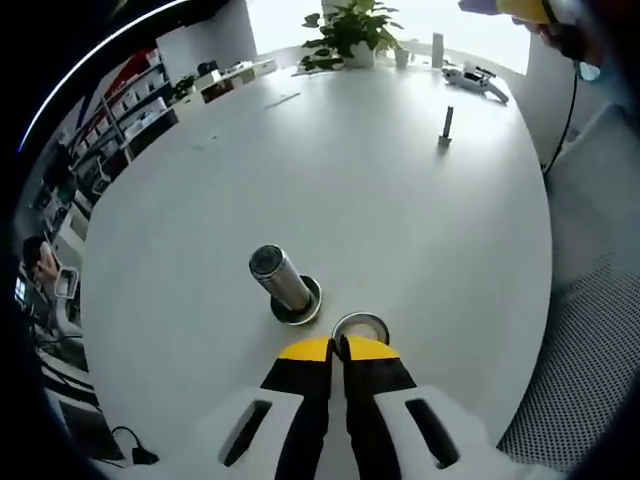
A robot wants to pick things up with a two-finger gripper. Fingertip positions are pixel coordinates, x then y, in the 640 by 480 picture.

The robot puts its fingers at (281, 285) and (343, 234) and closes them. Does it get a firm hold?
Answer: No

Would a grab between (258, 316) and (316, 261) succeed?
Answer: Yes

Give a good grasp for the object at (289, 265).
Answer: [[253, 313], [318, 260]]

